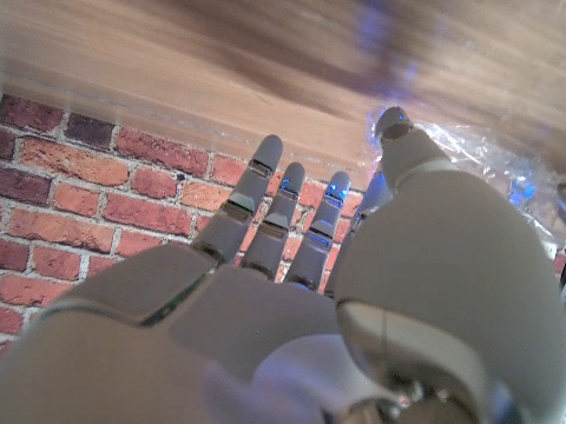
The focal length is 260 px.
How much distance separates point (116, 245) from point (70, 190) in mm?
139

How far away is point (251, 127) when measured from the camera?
0.30 meters

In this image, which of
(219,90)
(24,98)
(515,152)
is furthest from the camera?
(24,98)

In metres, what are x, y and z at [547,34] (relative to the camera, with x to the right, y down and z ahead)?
(0.080, -0.050, 0.070)

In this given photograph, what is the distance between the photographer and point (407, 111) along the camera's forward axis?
0.15 m

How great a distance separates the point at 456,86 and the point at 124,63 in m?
0.22

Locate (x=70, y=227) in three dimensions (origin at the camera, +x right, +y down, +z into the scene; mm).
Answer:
(-455, 34, 642)

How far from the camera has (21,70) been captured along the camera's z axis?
0.34 meters

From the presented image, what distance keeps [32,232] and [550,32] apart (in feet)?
2.74

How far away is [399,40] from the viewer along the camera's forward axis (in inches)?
3.72

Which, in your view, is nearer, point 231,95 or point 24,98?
point 231,95

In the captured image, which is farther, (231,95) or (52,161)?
(52,161)

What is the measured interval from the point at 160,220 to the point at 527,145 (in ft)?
2.19

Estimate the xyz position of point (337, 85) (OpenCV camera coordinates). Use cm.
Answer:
(3.1, -6.4, 14.3)

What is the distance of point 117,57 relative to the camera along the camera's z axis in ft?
0.67

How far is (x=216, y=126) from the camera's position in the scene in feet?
1.15

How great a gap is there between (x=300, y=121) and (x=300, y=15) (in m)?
0.13

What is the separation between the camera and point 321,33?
0.347 feet

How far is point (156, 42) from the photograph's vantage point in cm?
16.1

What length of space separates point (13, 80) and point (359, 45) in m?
0.53

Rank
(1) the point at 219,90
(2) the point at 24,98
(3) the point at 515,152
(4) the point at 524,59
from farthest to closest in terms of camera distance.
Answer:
(2) the point at 24,98 > (1) the point at 219,90 > (3) the point at 515,152 > (4) the point at 524,59

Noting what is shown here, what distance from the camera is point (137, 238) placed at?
65.3cm
